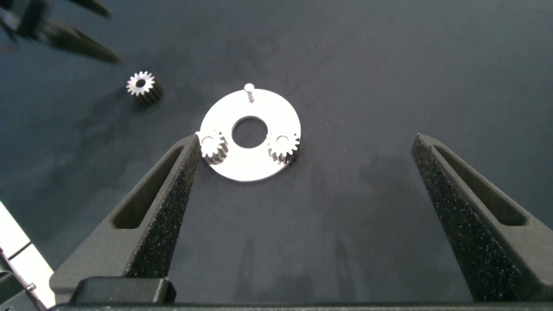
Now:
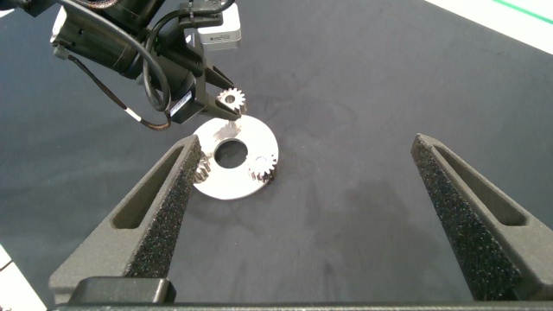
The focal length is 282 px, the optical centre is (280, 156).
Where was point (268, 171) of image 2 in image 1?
[290, 152]
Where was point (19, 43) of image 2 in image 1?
hidden
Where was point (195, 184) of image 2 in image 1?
[212, 167]
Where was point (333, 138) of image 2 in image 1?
[360, 115]
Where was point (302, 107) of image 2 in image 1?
[327, 81]
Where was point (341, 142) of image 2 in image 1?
[370, 119]
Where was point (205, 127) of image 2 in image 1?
[220, 104]
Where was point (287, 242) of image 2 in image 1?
[311, 228]
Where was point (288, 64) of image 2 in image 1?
[310, 32]
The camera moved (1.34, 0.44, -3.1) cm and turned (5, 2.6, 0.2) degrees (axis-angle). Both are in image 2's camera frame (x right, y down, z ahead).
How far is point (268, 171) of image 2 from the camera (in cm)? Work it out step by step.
Match in image 1: (290, 152)
Lens distortion: small
Corrected for the turn = (290, 152) rotated by (-5, -2.6, -0.2) degrees = (277, 177)
Shift in x = 277 - 268 = 9 px, too small to triangulate
Depth: about 37.9 cm
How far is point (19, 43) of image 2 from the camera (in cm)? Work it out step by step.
Match in image 1: hidden, so can't triangulate
Depth: about 54.2 cm
